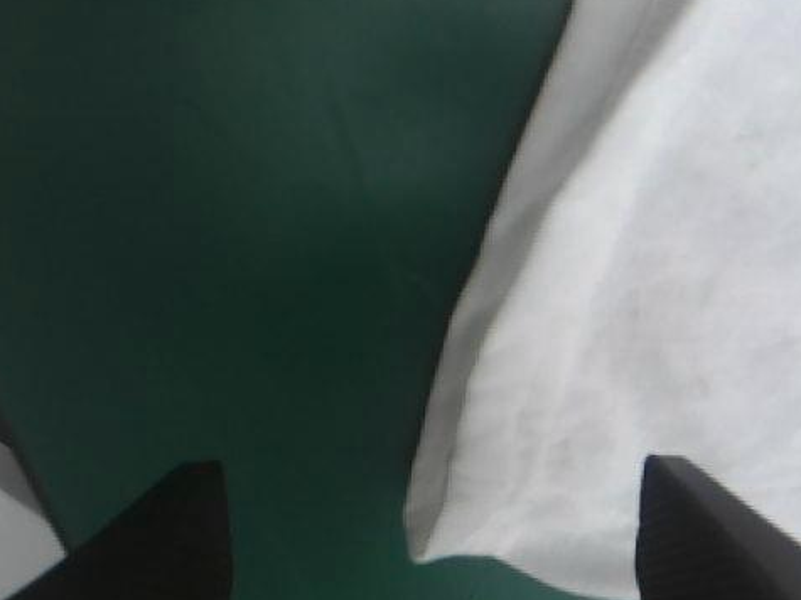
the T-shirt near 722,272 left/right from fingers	0.051m to the right.
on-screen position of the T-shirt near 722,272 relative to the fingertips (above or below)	Above.
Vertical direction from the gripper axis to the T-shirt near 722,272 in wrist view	Up.
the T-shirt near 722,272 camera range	0.142m.
